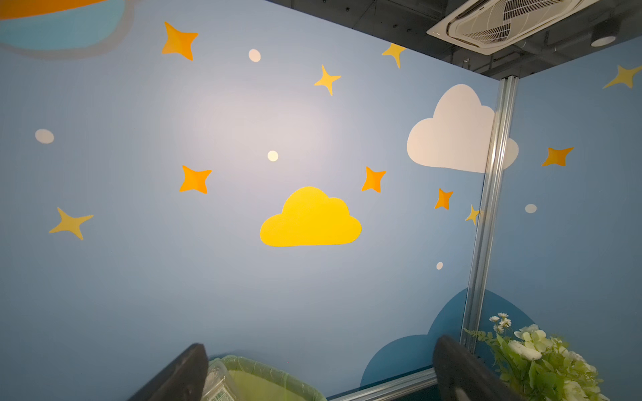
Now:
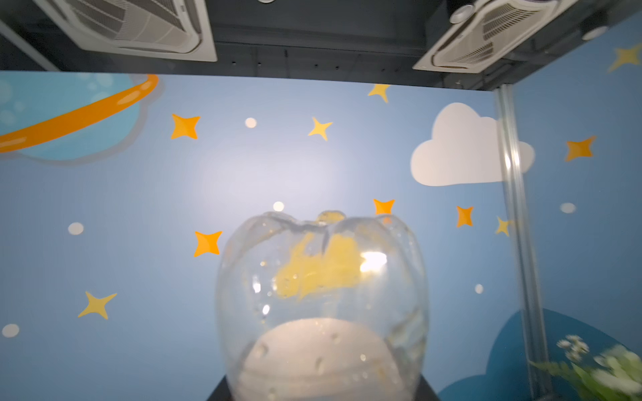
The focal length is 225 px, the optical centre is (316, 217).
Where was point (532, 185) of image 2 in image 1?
[508, 182]
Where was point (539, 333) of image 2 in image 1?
[477, 308]
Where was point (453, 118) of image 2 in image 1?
[457, 100]
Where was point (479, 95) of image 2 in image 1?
[486, 81]
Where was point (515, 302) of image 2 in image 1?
[465, 282]
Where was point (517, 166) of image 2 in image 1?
[500, 161]
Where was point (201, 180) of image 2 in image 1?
[192, 110]
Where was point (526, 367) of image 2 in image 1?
[460, 333]
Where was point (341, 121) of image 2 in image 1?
[349, 77]
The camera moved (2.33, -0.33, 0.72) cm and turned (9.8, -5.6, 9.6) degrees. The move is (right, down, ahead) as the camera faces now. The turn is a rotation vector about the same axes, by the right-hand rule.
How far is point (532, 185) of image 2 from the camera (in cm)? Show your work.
Match in image 1: (508, 182)
Lens distortion: small
Corrected for the turn = (508, 182) rotated by (-9.8, 5.6, -9.6) degrees = (538, 184)
Parallax in x = 538 - 532 = 6 px, too small to triangulate
Depth by eye ≈ 60.0 cm
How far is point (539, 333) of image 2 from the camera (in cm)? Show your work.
Match in image 1: (477, 308)
Lens distortion: small, but non-square pixels can throw off triangulation
Depth by eye ≈ 61.7 cm
